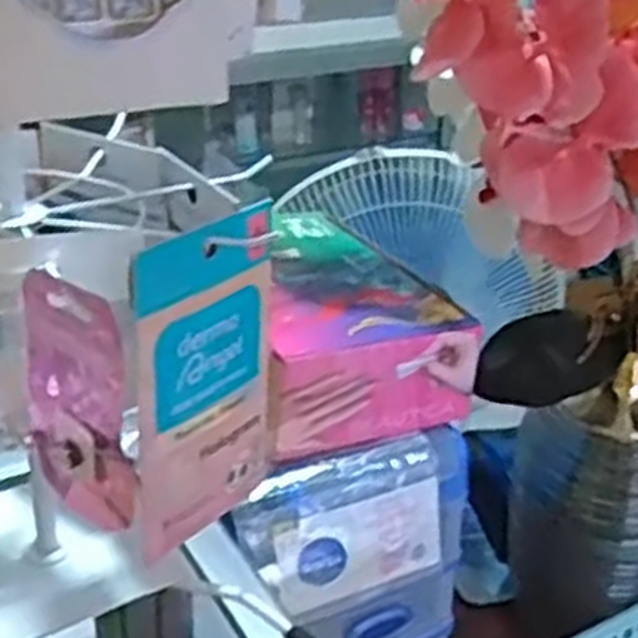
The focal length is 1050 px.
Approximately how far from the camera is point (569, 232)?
2.058 ft

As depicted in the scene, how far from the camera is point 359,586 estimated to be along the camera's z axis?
2.040 feet

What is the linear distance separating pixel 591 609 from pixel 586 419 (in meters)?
0.17

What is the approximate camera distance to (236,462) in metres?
0.48

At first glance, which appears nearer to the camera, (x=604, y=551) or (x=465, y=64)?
(x=465, y=64)

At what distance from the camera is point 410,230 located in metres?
1.25

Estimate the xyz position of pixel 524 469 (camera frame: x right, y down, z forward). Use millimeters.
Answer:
(153, 112, 789)

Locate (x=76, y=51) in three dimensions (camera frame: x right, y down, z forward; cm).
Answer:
(-6.7, -7.4, 28.8)

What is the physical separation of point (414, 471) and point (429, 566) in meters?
0.06

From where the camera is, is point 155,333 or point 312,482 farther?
point 312,482

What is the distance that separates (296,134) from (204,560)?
5.308ft

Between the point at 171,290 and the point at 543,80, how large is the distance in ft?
0.97

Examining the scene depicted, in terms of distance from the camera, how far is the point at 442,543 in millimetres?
654

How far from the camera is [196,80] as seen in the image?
304 millimetres

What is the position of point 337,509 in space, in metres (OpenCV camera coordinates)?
(0.011, 0.109, 0.608)

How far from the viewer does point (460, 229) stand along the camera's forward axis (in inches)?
47.75

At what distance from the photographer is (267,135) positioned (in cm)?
207.9

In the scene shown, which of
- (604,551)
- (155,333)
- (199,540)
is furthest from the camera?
(604,551)

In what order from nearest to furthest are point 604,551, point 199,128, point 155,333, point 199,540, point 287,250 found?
point 155,333, point 199,540, point 287,250, point 604,551, point 199,128

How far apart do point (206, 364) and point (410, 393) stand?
22.0cm

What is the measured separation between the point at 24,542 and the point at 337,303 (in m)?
0.23

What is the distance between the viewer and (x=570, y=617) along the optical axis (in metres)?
0.83

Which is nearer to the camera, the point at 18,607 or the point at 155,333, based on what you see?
the point at 155,333
